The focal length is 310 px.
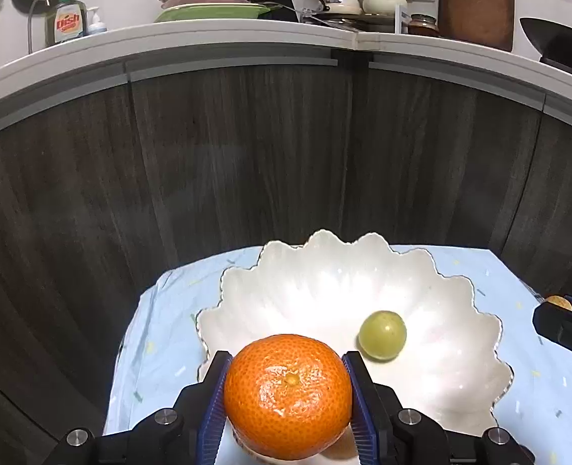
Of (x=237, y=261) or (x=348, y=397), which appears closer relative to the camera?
(x=348, y=397)

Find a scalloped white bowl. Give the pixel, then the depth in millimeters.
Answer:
(456, 301), 292 millimeters

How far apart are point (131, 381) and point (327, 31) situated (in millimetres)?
601

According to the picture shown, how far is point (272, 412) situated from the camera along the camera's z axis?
75mm

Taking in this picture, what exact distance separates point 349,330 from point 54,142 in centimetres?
41.9

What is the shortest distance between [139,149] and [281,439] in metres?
0.406

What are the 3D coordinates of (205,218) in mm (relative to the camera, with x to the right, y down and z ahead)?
(-133, -25, 501)

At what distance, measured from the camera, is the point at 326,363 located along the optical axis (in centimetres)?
8.8

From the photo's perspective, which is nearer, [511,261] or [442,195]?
[511,261]

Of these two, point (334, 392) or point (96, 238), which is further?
point (96, 238)

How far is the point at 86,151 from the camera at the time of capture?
1.077ft

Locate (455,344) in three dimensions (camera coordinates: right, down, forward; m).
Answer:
(0.177, 0.110, 0.270)

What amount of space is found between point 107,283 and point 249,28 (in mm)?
437

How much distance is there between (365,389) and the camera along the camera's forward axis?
3.18 inches

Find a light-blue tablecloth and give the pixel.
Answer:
(556, 390)

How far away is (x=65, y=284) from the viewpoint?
36.3 cm

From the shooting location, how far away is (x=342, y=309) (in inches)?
13.36

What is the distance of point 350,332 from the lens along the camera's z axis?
1.036 ft

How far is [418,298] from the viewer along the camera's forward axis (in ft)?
1.068
